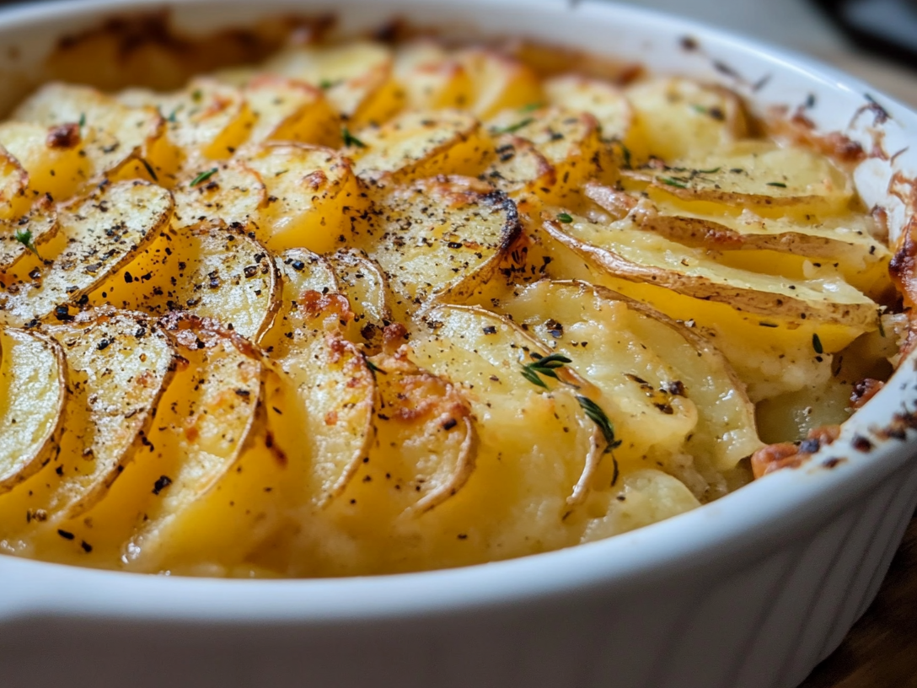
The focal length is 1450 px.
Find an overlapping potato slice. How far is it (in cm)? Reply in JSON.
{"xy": [717, 278], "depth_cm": 30.4}
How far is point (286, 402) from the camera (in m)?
0.277
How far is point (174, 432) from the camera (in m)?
0.273
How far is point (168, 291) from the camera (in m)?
0.315
